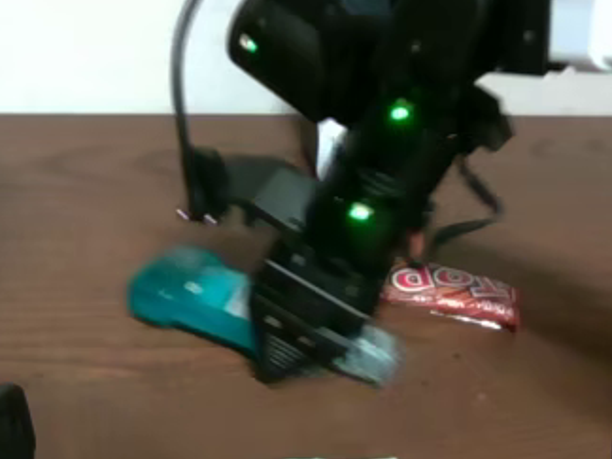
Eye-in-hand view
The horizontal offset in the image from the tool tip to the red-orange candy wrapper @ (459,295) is 4in to the right.
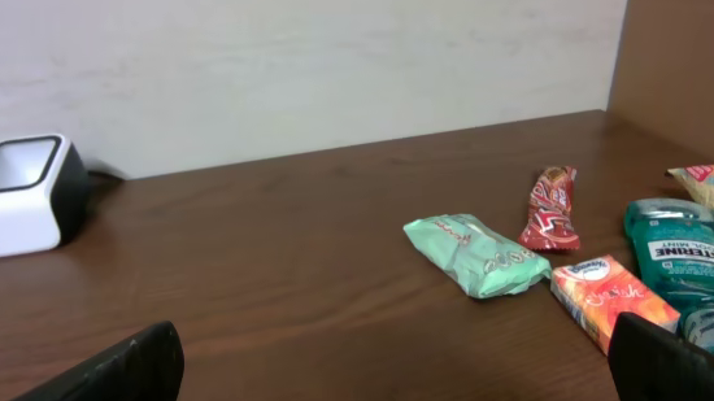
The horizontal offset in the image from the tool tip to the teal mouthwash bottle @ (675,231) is 9in to the right.
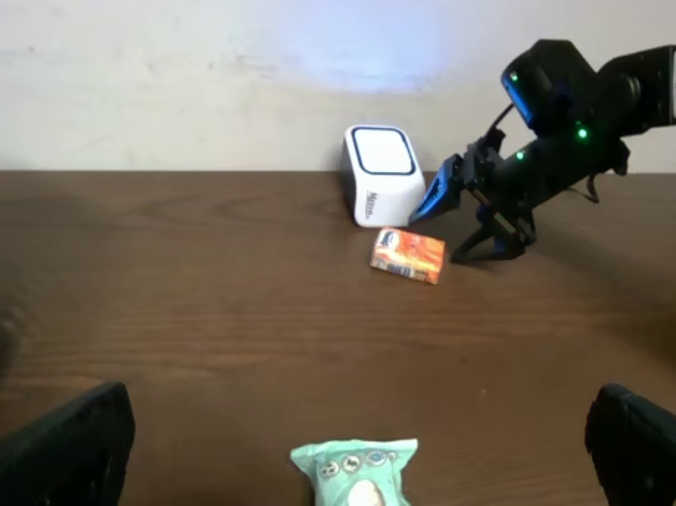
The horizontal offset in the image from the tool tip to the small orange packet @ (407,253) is 2in to the right.
